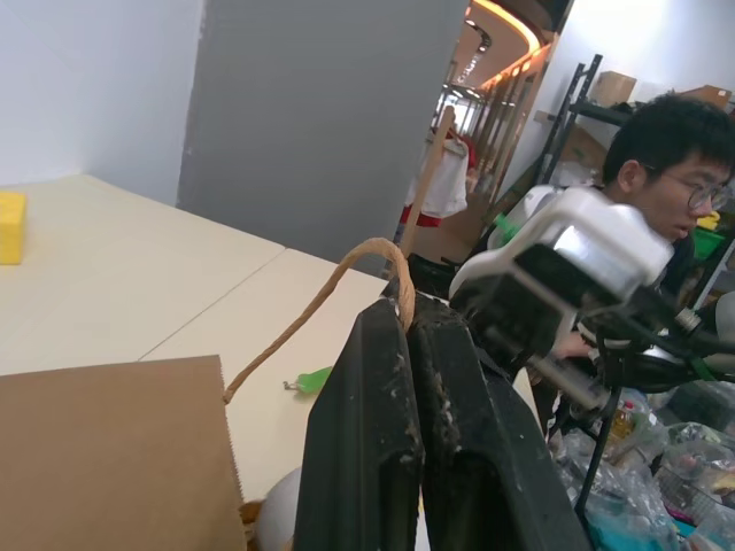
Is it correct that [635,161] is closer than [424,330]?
No

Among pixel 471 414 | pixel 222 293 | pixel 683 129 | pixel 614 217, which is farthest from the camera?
pixel 683 129

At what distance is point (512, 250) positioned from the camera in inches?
6.91

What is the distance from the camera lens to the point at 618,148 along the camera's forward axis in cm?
84.4

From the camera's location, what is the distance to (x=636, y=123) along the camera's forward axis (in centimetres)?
82.6

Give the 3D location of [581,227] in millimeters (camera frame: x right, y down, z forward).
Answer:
(74, -17, 158)

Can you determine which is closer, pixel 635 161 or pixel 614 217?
pixel 614 217

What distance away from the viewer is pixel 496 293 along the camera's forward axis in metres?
0.19

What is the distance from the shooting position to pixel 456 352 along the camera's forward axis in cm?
6.9

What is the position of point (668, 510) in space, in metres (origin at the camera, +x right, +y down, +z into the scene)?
(0.690, 0.545, 1.037)

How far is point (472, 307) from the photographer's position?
19.8 cm

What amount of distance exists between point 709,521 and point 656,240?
1206 millimetres

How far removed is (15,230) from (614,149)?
3.079 ft

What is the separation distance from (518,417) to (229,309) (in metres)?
0.49

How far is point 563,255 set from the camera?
0.521 feet

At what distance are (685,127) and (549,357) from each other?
802 millimetres

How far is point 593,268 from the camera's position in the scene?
0.518 feet

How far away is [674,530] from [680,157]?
2.540ft

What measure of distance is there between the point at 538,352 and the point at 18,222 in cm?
54.4

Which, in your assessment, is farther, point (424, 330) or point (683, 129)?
point (683, 129)

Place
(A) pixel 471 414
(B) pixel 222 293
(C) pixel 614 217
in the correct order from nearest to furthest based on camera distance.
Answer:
(A) pixel 471 414 → (C) pixel 614 217 → (B) pixel 222 293

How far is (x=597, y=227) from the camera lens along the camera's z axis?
0.517 feet

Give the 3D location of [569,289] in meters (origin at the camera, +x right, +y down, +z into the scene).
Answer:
(0.073, 0.005, 0.165)
